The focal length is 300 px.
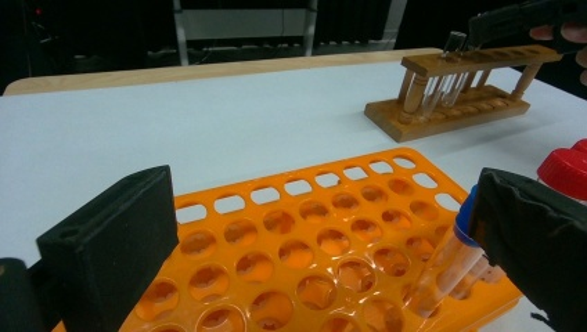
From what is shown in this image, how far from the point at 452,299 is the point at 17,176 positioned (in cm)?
32.4

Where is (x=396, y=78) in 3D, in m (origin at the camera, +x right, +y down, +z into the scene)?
(0.166, -0.143, 0.484)

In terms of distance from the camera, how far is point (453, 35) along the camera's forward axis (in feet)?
0.98

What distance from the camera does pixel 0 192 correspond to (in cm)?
23.0

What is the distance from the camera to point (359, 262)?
157mm

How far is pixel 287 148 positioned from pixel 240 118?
0.244 ft

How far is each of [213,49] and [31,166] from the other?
2.08m

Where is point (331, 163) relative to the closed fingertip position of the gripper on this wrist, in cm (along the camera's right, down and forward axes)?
(1.8, -0.9, 10.3)

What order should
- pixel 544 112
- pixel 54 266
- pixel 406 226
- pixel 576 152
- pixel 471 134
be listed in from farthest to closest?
pixel 544 112, pixel 471 134, pixel 406 226, pixel 576 152, pixel 54 266

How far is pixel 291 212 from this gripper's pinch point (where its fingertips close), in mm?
67

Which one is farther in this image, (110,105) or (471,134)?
(471,134)

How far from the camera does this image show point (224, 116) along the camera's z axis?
34.5 cm

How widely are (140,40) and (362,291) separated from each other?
5.543 ft

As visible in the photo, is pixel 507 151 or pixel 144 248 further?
pixel 507 151

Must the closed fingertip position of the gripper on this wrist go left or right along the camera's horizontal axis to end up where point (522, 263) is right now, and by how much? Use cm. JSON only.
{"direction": "right", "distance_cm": 4.4}

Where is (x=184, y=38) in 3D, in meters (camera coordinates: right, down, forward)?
(-0.571, -0.677, 1.573)

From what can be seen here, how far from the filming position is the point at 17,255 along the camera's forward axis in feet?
0.63

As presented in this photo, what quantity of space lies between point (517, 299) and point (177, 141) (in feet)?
0.95

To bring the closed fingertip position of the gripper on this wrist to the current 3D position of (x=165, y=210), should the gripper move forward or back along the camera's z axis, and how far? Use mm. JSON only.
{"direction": "back", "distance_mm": 33}

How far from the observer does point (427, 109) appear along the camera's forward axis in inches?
13.74

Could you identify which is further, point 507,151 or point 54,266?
point 507,151

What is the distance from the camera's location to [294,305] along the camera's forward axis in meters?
0.14

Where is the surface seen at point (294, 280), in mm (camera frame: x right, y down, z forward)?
(0, 55, 145)

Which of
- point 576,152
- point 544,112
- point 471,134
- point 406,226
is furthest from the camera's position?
point 544,112

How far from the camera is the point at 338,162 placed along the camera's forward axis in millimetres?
218

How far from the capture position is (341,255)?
158mm

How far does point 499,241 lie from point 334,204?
0.386ft
